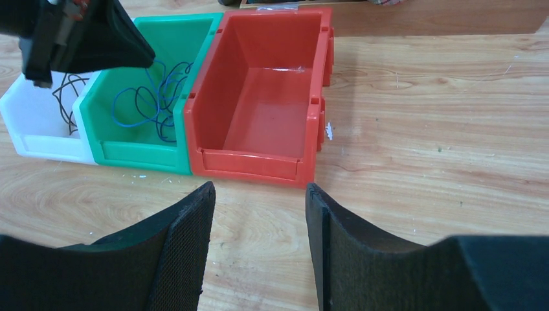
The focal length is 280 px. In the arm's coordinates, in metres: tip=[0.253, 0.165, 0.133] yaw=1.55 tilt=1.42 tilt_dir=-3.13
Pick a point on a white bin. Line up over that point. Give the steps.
White bin: at (37, 126)
Spot straight below the gripper: (293, 245)
Gap right in the picture ≈ -0.313 m
Gap up in the picture ≈ 0.148 m
Picture right, in the arm's axes = (cos(yaw), sin(yaw)) = (cos(1.55), sin(1.55)) = (0.021, 1.000)
Picture up, in the arm's axes = (-sin(yaw), cos(yaw)) = (-1.000, 0.021)
Move = gap right · picture right + gap up · picture up = -0.313 · (0.021, 1.000) + 0.148 · (-1.000, 0.021) = (-0.155, -0.310) m
New position = tip + move = (0.253, 0.165) + (-0.155, -0.310) = (0.098, -0.145) m
Length of the move = √((-0.155)² + (-0.310)²) = 0.347 m
Lined up before the move (within 0.02 m)? 0.347 ≥ 0.02, so no
